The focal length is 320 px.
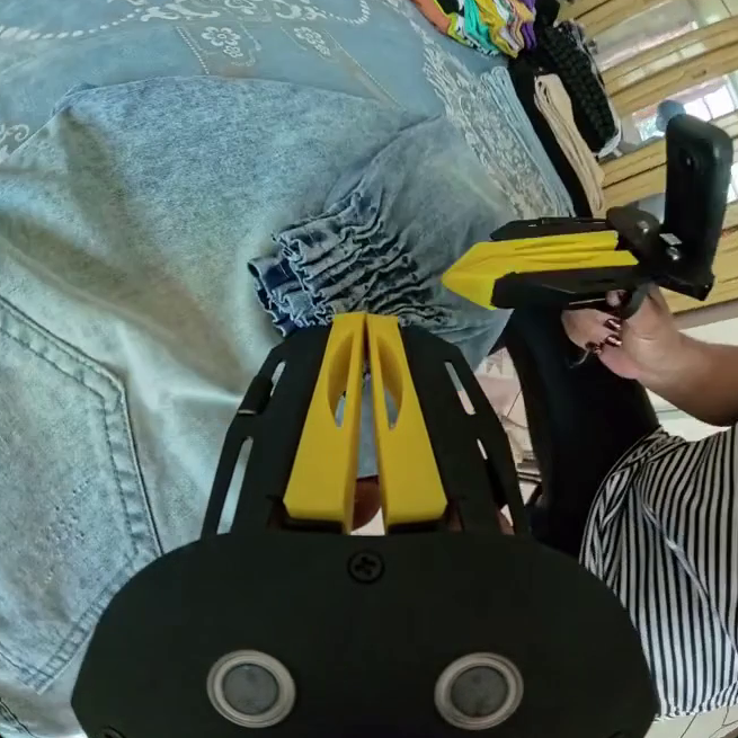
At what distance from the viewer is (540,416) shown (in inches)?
17.65

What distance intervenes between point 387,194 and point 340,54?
0.748 feet

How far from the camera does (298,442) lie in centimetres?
7.8

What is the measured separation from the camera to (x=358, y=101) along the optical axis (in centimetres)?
23.9

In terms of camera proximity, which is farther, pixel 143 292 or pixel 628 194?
pixel 628 194

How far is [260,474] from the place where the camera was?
7.1 cm

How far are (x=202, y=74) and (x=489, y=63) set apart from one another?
79.8 cm

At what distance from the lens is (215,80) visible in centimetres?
15.0

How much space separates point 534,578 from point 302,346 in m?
0.091

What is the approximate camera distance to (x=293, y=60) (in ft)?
0.714

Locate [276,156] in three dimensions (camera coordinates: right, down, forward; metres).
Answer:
(-0.068, -0.153, 0.191)

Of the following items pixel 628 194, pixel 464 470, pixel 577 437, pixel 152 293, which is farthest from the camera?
pixel 628 194

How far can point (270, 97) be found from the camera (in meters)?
0.180

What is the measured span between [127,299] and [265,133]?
0.507 ft

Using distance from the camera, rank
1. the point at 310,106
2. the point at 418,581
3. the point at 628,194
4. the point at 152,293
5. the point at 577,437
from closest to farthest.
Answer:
the point at 418,581 < the point at 152,293 < the point at 310,106 < the point at 577,437 < the point at 628,194

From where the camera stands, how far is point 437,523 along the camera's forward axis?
6.6 centimetres

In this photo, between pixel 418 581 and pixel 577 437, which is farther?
pixel 577 437

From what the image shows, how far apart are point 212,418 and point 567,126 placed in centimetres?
76.1

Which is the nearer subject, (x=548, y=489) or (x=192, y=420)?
(x=192, y=420)

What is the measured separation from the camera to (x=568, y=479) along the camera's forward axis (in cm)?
37.3

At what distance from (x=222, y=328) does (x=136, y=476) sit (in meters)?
0.095

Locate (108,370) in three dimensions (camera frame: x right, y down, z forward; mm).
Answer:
(-128, 4, 125)

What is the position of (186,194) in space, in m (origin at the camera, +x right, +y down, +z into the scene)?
(-0.113, -0.104, 0.156)
